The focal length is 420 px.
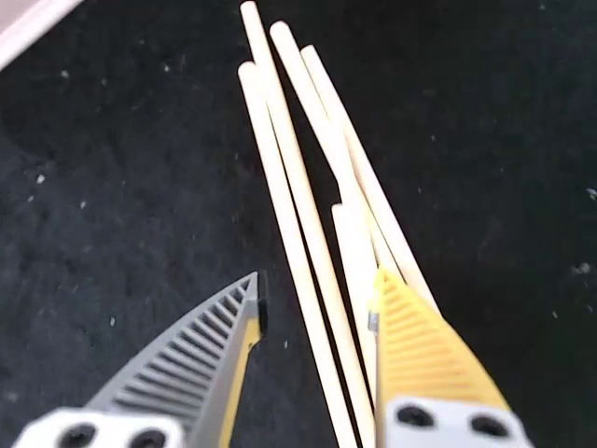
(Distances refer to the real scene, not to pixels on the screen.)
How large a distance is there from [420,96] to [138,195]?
9.3 cm

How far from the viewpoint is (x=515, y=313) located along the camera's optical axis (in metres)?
0.14

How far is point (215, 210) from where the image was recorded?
13.5 cm

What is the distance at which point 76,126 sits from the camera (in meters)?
0.13

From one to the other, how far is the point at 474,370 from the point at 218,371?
2.03 inches

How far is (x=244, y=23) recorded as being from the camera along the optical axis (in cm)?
12.9

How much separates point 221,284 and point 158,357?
1.86 inches

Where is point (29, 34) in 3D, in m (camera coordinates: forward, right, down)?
(0.128, -0.078, -0.056)

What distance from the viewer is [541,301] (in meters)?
0.14

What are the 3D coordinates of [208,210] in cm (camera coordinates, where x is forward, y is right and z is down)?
(13.5, -2.5, -0.3)

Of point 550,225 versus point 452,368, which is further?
point 550,225

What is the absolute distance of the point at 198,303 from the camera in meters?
0.14

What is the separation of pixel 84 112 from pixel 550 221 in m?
0.15

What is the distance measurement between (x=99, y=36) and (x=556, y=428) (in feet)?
0.63

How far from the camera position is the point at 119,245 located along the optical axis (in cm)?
13.6

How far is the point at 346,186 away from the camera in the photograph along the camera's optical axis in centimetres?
13.1

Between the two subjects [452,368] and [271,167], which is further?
[271,167]

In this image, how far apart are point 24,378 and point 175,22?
0.13 metres

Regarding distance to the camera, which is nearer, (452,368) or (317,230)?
(452,368)

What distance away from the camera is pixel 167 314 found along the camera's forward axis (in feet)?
0.46

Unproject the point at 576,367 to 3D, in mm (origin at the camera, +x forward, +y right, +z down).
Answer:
(138, 94, 48)
